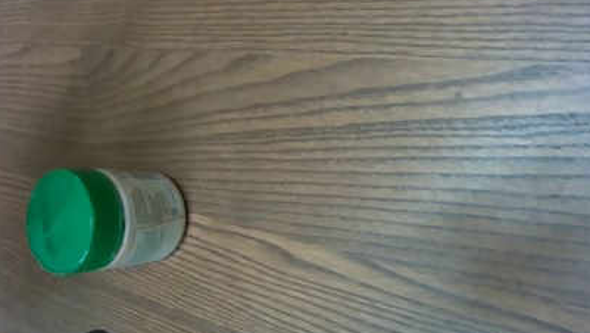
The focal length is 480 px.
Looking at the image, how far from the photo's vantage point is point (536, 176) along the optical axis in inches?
9.67

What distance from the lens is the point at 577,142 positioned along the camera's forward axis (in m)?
0.238

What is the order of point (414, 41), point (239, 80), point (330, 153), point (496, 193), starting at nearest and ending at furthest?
point (496, 193) → point (414, 41) → point (330, 153) → point (239, 80)

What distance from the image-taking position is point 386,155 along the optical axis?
0.934 ft

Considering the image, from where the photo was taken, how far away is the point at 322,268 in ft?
0.983

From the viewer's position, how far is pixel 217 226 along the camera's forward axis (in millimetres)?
340

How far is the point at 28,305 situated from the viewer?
43.8cm

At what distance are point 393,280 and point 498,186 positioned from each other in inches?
3.12

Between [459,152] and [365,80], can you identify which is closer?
[459,152]

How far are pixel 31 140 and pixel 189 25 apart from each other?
8.02 inches

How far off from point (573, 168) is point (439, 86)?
0.082m

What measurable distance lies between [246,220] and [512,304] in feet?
0.566

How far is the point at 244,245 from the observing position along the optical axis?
32.8 centimetres

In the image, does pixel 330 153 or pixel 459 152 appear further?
pixel 330 153

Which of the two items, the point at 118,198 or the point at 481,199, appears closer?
the point at 481,199

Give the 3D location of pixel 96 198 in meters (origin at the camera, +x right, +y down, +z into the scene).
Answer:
(-0.118, 0.019, 0.283)

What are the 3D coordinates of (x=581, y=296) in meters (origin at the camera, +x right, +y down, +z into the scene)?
(0.142, 0.065, 0.232)

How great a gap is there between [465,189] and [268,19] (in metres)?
0.172

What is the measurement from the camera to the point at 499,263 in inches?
9.89

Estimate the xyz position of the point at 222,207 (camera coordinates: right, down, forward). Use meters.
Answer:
(-0.051, 0.029, 0.339)

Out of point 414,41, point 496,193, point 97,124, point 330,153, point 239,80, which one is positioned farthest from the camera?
point 97,124

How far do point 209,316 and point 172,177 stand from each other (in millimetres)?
106

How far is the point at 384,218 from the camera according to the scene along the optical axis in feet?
0.926
